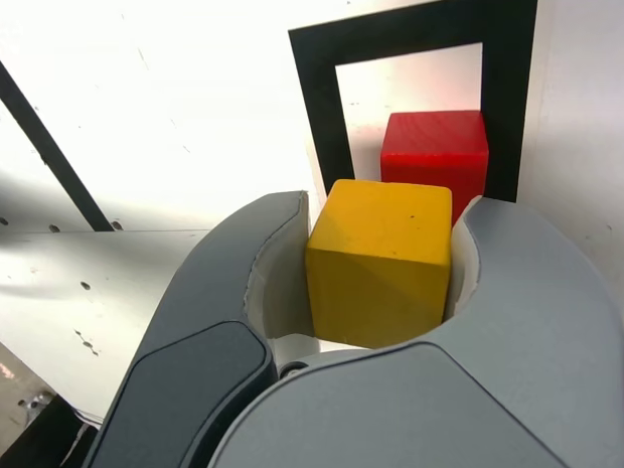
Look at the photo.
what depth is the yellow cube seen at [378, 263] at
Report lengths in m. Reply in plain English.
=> The distance between the lens and the yellow cube seen at [378, 263] is 0.102 m.
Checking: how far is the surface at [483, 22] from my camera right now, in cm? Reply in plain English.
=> The z-distance from the camera to the surface at [483, 22] is 15.2 cm.
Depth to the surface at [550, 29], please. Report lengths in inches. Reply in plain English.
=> From the viewpoint of this photo, the surface at [550, 29] is 5.8 in away.
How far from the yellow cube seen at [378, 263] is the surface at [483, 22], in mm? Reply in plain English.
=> The actual distance between the surface at [483, 22] and the yellow cube seen at [378, 263] is close to 114 mm.
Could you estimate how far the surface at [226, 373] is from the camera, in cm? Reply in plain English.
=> The surface at [226, 373] sits 6.6 cm from the camera.
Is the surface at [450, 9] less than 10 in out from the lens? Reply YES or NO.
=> YES.
